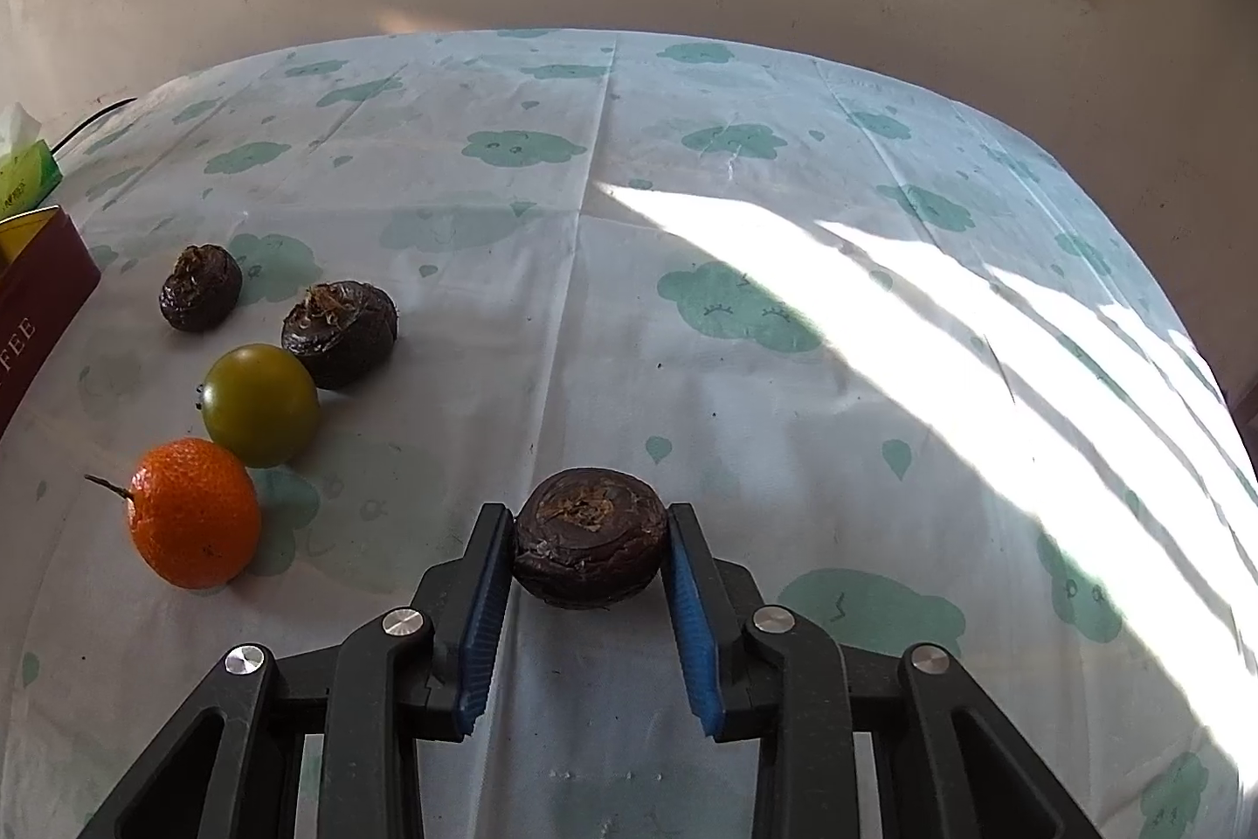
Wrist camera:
(1) If the gripper were lined up over the green fruit at <261, 409> but meant to reach the dark brown fruit at <590, 531>, which way should it shift in the image, right or left?
Solution: right
(2) Which direction, left or right from the camera's perspective, does the green fruit at <261, 409> travel if someone pushes it directly toward the dark brown fruit at <590, 531>?
Solution: right
